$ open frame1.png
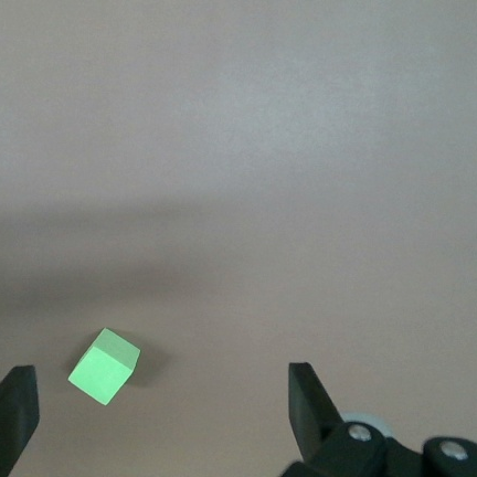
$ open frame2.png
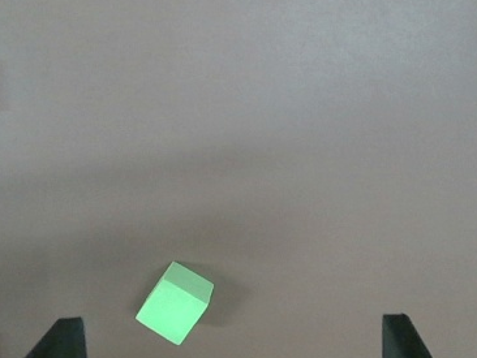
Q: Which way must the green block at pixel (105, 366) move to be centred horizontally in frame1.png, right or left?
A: right
